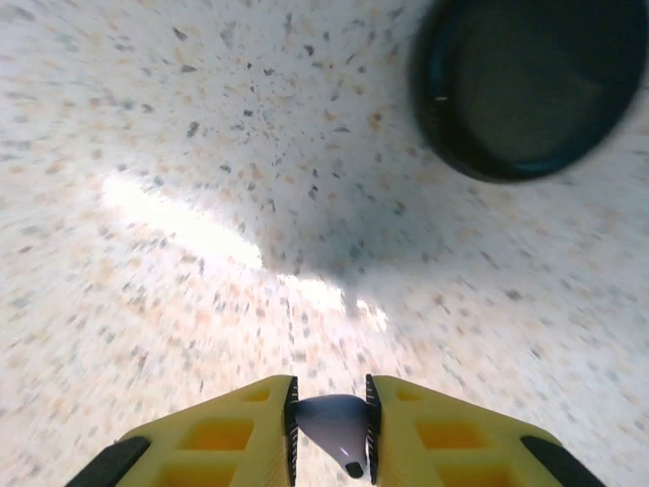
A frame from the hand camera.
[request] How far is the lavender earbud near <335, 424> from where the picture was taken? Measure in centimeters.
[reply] 8.3cm
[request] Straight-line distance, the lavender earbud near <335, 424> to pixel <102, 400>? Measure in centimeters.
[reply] 10.1cm
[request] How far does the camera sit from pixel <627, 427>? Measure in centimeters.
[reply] 14.1cm
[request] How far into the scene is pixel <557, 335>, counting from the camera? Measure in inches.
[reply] 5.0in
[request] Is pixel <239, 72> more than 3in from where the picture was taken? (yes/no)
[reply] Yes
